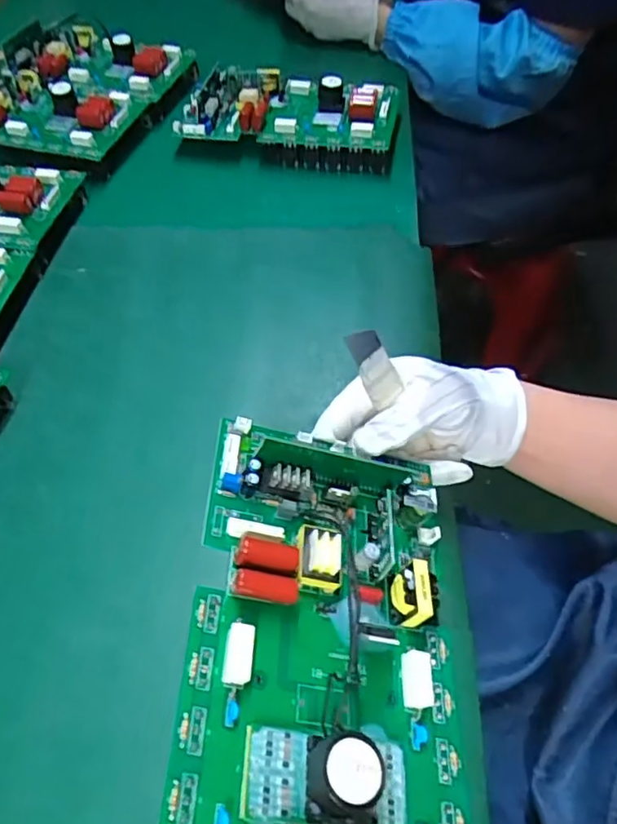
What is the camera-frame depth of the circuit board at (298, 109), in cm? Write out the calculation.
Edges: (184, 102), (396, 116)
Physical span across the line of sight ≈ 22.9 cm
Apparent span = √((396 − 184)² + (116 − 102)²) = 212 px
Focal length ≈ 590 px
Depth = focal length × physical span / apparent span = 590 × 22.9 / 212 = 63.7 cm
